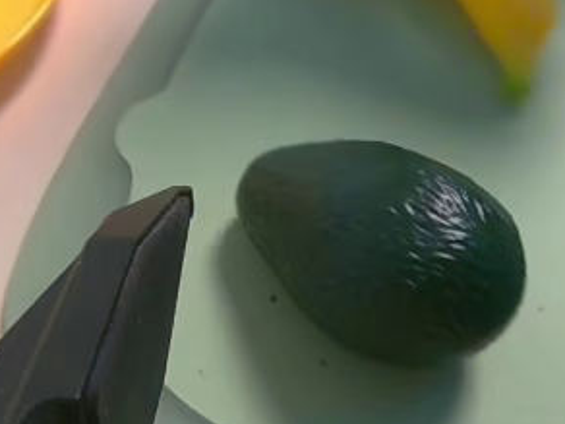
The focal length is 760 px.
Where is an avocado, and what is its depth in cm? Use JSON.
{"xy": [386, 248], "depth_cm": 17.7}
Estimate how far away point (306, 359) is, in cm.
21.3
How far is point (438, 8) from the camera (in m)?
0.310
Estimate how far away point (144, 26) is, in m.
0.300
